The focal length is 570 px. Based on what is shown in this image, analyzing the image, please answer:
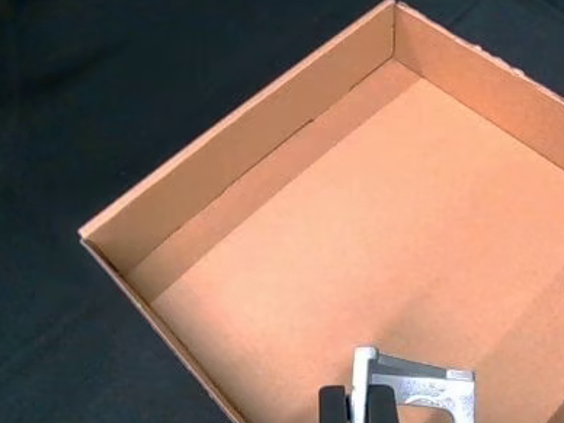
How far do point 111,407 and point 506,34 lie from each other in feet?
0.963

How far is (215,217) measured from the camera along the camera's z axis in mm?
291

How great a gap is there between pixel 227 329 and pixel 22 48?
0.241m

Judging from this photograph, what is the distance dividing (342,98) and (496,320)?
0.480 ft

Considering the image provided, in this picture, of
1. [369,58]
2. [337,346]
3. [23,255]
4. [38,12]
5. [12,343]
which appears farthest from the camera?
[38,12]

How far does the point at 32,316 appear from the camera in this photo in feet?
0.909

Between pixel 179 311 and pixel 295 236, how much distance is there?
0.213 ft

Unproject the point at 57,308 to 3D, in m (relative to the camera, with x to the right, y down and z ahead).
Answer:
(-0.106, 0.046, 0.278)

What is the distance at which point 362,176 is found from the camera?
0.293m

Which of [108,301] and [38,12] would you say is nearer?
[108,301]

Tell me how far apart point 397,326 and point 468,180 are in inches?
3.37

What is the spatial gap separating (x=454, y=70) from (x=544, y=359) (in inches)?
6.00

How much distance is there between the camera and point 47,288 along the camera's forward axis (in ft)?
0.931

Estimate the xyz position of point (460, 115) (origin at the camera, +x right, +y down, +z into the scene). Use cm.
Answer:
(9.7, -5.2, 30.6)

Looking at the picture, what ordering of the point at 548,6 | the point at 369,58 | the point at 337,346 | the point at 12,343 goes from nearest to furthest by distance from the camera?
the point at 337,346 < the point at 12,343 < the point at 369,58 < the point at 548,6

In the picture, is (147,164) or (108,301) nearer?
(108,301)

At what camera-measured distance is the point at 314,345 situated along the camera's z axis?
0.828 ft

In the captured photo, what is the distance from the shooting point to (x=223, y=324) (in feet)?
0.861

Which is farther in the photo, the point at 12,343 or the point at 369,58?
the point at 369,58

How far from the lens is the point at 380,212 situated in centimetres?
28.1

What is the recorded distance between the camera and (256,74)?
340 millimetres

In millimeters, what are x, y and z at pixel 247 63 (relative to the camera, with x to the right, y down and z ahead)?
(-20, -90, 345)

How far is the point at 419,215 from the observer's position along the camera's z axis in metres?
0.277
